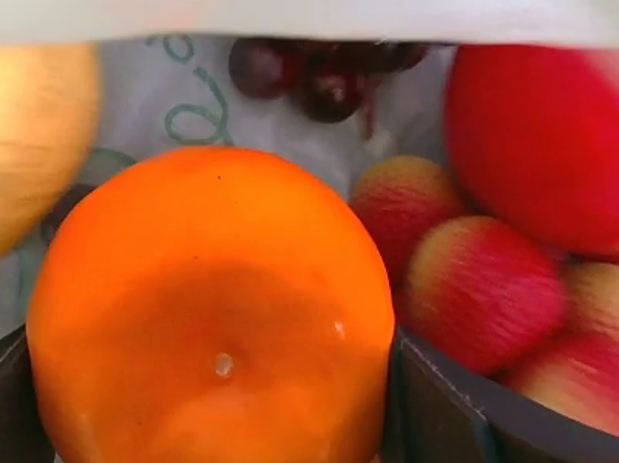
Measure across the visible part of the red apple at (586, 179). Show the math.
Actual size ≈ 4.9 cm
Endpoints: (586, 51), (586, 253)
Size in the image = 253 - 51 = 202 px
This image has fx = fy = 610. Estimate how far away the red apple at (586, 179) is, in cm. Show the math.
Distance from the camera = focal length * actual size / size in the image = 610 * 4.9 / 202 = 14.8 cm
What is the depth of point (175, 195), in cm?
11.1
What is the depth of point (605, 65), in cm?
13.3
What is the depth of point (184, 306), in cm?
10.6
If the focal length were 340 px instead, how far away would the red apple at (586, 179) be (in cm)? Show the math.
Distance from the camera = focal length * actual size / size in the image = 340 * 4.9 / 202 = 8.2 cm
